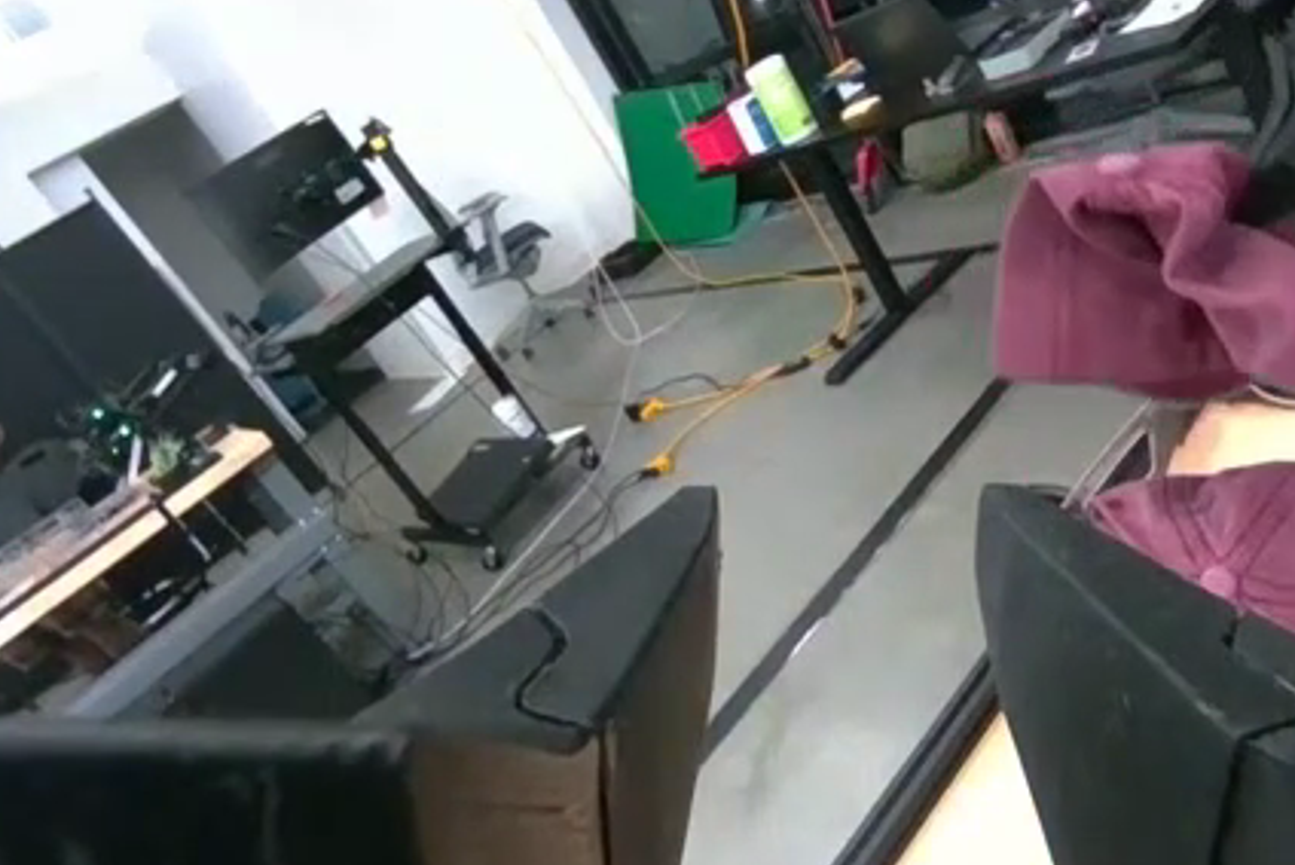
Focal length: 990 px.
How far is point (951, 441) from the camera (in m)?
2.77
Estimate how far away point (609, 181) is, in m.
5.09
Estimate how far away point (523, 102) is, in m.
4.93
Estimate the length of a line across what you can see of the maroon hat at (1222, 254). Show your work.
Actual size ≈ 11.3 cm
Edges: (1221, 393), (1223, 148)
Size in pixels = √((1223 − 1221)² + (393 − 148)²) = 245 px
